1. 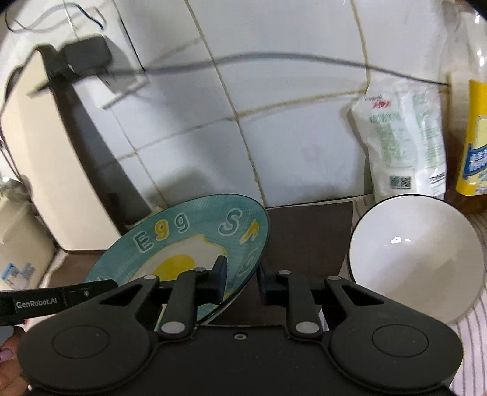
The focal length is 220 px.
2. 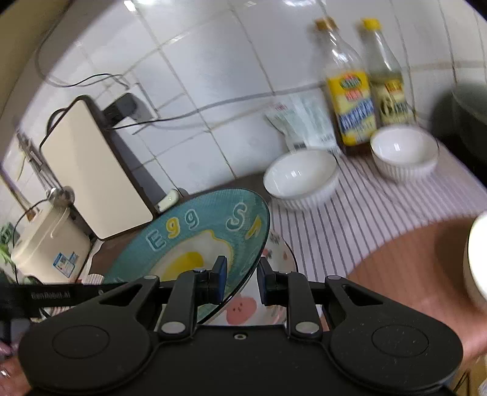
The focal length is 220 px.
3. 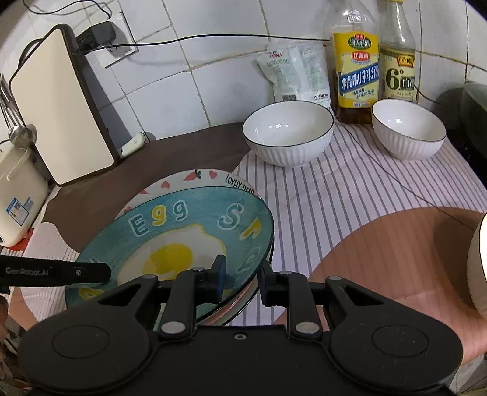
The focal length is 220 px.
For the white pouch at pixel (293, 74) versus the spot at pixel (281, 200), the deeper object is the white pouch at pixel (293, 74).
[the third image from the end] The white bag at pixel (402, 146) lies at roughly 17.5 centimeters from the camera.
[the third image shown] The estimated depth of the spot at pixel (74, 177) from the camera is 47.4 centimeters.
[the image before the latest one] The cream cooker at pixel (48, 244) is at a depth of 46.5 centimeters.
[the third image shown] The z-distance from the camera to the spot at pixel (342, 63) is 26.5 centimeters.
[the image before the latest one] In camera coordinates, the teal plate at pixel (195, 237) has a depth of 22.7 centimeters.
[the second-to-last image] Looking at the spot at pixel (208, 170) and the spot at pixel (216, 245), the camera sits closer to the spot at pixel (216, 245).
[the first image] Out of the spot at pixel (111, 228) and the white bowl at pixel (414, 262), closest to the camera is the white bowl at pixel (414, 262).
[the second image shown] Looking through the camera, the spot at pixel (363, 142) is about 36.4 centimeters away.
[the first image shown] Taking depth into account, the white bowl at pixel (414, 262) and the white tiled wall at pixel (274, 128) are 20.0 centimeters apart.
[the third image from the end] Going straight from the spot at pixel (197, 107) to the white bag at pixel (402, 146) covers 22.2 centimeters.
